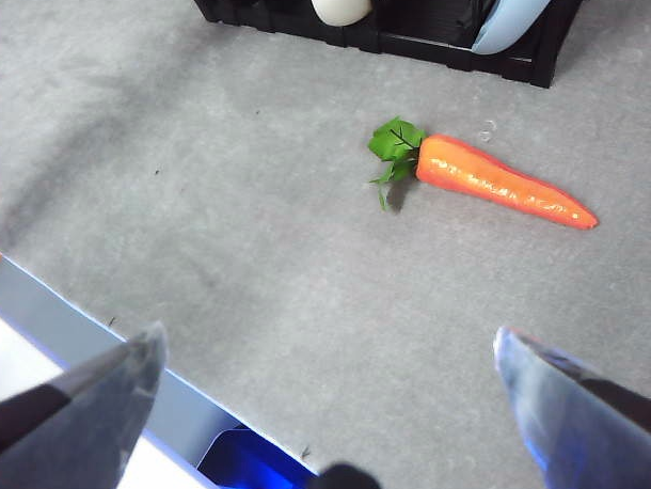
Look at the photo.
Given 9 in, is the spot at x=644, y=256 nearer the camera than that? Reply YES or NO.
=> NO
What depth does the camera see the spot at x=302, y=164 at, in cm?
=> 45.0 cm or so.
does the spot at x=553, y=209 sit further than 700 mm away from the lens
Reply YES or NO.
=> NO
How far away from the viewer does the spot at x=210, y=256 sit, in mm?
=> That's 437 mm.
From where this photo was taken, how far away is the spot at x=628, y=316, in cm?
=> The camera is 32.2 cm from the spot at x=628, y=316.
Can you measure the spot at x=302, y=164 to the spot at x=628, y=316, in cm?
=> Estimated: 28.7 cm.
